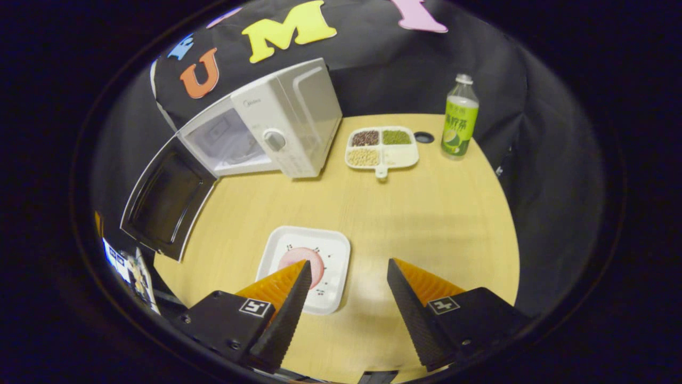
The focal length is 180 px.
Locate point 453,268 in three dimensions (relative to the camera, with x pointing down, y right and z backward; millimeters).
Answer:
(122, 161, -190)

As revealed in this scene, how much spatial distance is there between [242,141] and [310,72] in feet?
1.251

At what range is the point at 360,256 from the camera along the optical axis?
0.793 feet

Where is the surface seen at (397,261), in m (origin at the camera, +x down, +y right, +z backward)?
(0.064, 0.046, -0.131)

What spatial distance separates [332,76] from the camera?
0.412m

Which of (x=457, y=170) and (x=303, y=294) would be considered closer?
(x=303, y=294)

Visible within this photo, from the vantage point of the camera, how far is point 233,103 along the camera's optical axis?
0.184m

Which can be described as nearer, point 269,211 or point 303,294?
point 303,294

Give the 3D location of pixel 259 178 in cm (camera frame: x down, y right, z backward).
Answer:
(-5.1, -23.0, -42.3)

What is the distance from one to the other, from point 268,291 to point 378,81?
59.4 centimetres

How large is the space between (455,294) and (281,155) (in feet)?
1.097

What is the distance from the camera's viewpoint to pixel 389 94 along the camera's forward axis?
44.3 cm

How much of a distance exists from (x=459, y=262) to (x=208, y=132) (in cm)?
76.2

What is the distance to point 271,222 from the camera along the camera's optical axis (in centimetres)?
32.4

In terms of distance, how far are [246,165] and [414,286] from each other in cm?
47.0

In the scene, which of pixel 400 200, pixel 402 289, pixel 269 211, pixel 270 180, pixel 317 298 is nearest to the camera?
pixel 402 289

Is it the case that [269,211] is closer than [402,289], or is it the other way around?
[402,289]

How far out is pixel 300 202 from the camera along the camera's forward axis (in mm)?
337

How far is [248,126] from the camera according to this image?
233 millimetres

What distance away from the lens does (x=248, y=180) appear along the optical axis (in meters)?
0.435

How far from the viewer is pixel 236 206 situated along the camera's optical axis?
15.04 inches

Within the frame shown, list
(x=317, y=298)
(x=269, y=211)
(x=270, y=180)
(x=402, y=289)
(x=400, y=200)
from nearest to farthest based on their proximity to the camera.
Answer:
(x=402, y=289) → (x=317, y=298) → (x=400, y=200) → (x=269, y=211) → (x=270, y=180)

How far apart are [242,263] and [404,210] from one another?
1.098ft
